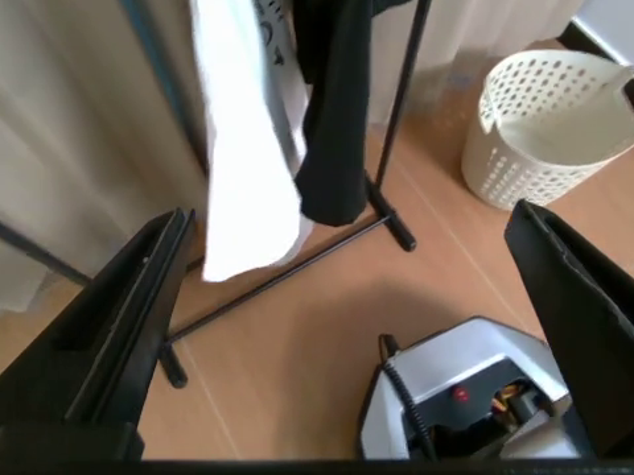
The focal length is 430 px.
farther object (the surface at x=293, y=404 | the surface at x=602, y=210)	surface at x=602, y=210
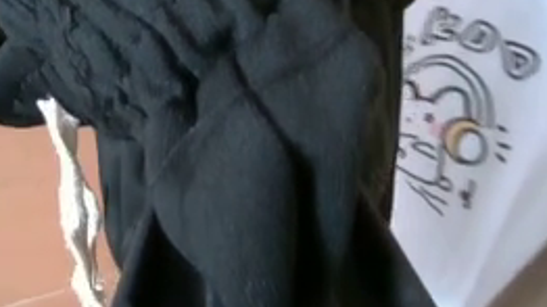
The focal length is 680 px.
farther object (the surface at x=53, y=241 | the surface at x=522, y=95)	surface at x=53, y=241
